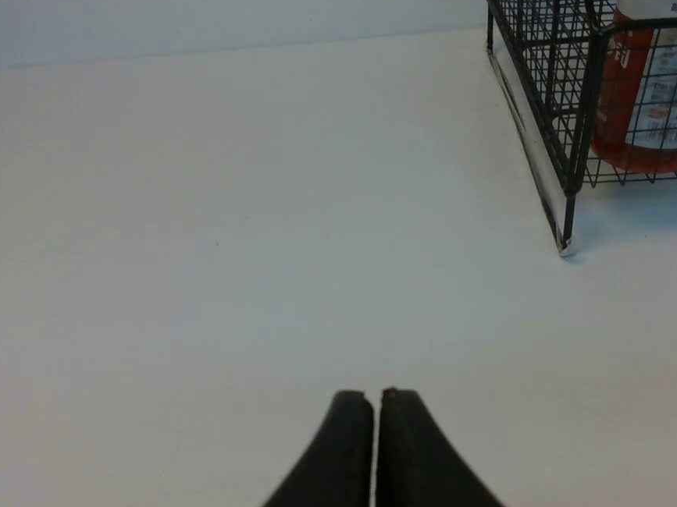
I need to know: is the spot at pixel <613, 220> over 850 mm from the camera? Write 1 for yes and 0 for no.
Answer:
0
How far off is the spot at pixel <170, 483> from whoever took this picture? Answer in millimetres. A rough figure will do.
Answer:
about 286 mm
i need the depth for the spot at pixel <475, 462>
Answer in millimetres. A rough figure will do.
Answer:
about 279 mm
